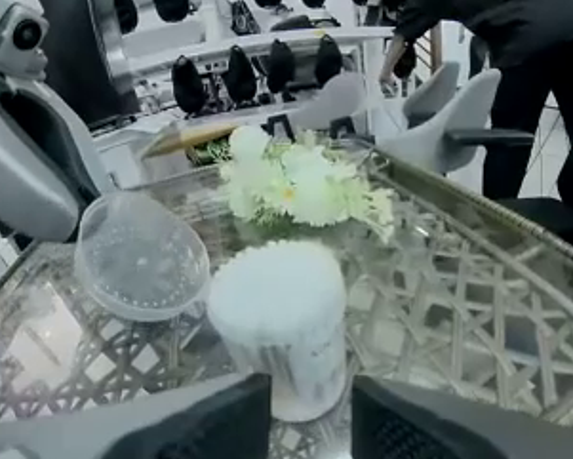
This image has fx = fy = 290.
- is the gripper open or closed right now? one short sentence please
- the gripper is open, with a gap between its two fingers.
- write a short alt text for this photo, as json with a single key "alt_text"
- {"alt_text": "a robot gripper near a white-topped container on a patterned glass table, with a clear lid and pale flowers nearby"}
- Would you say the surface at <202, 109> or the cotton swab container at <282, 319> is farther from the camera?
- the surface at <202, 109>
- Tell me the distance between the camera and the surface at <551, 416>. Roughly is fine.
- 96 millimetres
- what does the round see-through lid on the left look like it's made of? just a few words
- clear plastic
- Which is farther out, the surface at <391, 149> or the surface at <330, 305>?
- the surface at <391, 149>
